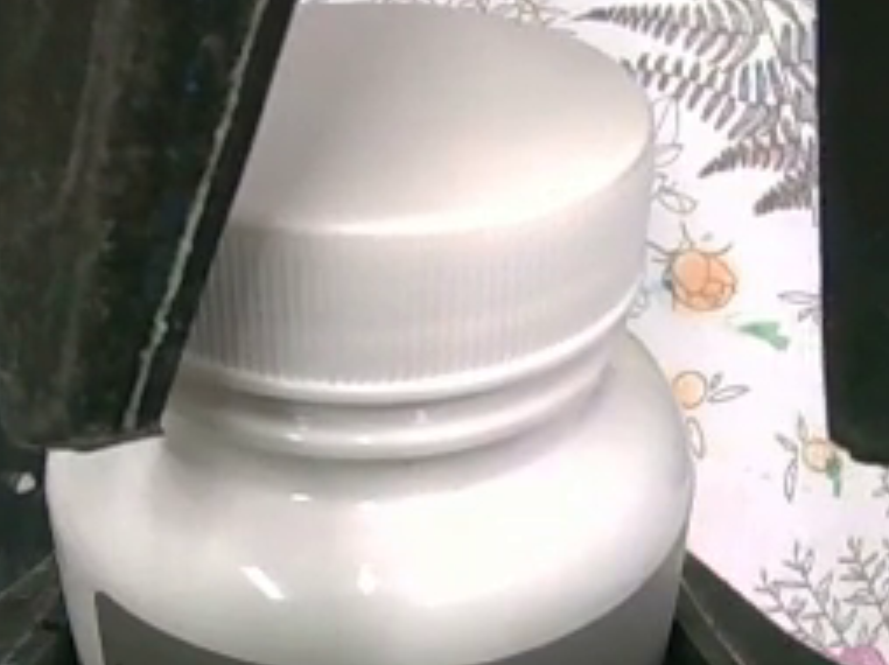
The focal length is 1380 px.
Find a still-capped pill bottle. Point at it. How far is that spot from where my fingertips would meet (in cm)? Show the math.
Where the fingertips would meet: at (380, 560), depth ≈ 14.9 cm
Still-capped pill bottle: at (372, 593), depth ≈ 9.0 cm
Forward = object depth - fingertip depth = 9.0 - 14.9 = -5.9 cm
Right of the fingertips ≈ 0.0 cm
Down from the fingertips ≈ -0.5 cm
Straight-line distance = √(forward² + right² + down²) = √((-5.9)² + 0.0² + (-0.5)²) = 5.9 cm
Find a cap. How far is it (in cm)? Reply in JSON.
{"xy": [435, 236], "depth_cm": 8.0}
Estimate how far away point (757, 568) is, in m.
0.333
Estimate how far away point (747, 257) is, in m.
0.367
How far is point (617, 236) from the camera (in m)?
0.088
